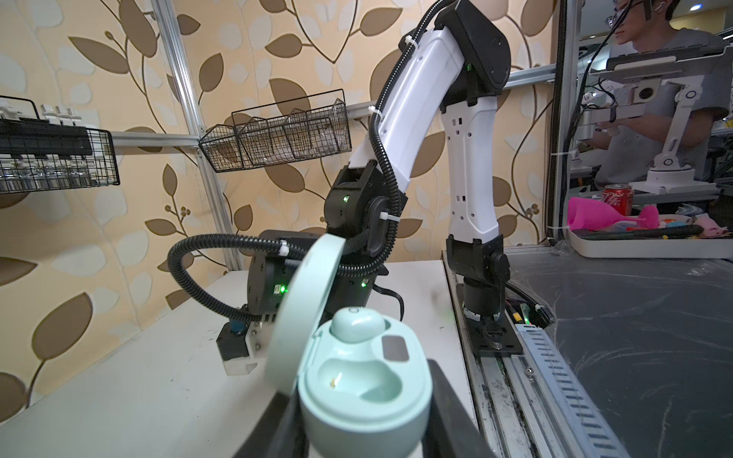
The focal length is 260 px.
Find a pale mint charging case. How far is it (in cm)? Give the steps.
Position in the image: (355, 365)
Opposite edges: (299, 394), (397, 321)
Span in pixels = sqrt((397 - 299)^2 + (394 - 321)^2) = 122 px
Real span ≈ 3.8 cm
Depth = focal length * real span / span in pixels = 260 * 3.8 / 122 = 8.1 cm
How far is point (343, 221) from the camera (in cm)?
26.6
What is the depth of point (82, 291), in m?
0.525
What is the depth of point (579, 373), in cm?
33.3
